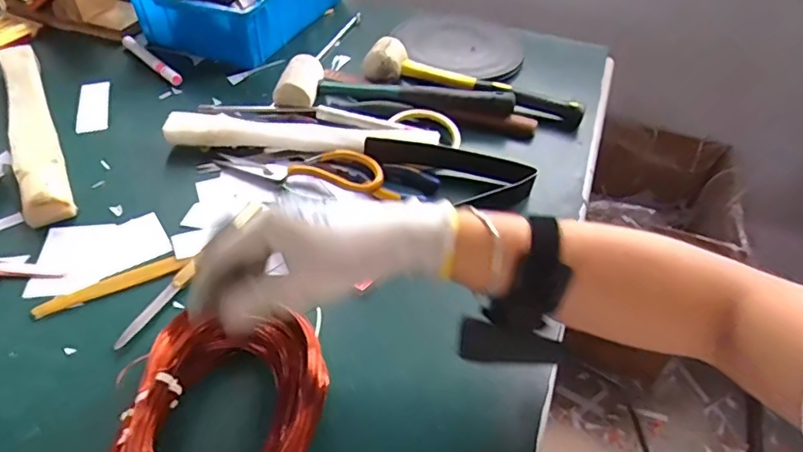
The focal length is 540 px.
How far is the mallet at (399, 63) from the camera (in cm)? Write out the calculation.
Opposite edges: (365, 55), (584, 108)
True size across the line of sight ≈ 28.3 cm
Size in the image = √((584 - 365)² + (108 - 55)²) = 225 px
Depth = focal length · true size / size in the image = 540 · 28.3 / 225 = 67.9 cm
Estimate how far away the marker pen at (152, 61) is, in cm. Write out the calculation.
Opposite edges: (122, 37), (181, 84)
True size across the line of sight ≈ 10.1 cm
Size in the image = √((181 - 122)² + (84 - 37)²) = 75 px
Depth = focal length · true size / size in the image = 540 · 10.1 / 75 = 72.7 cm
